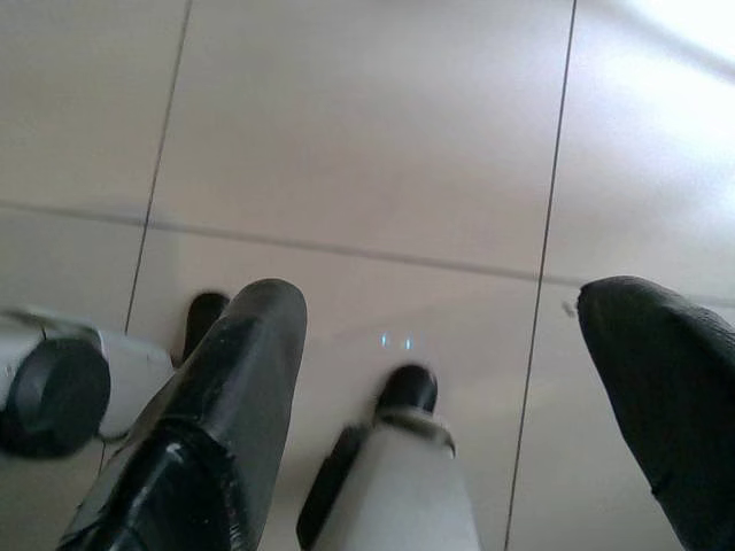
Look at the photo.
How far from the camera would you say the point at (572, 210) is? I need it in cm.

Roughly 63.4 cm.

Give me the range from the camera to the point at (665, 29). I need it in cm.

Close to 63.3 cm.

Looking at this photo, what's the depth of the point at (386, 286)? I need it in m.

Its depth is about 0.631 m.

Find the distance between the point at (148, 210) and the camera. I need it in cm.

The camera is 66.8 cm from the point at (148, 210).

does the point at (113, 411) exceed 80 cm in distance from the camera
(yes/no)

no

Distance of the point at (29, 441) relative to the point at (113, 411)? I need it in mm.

Roughly 101 mm.

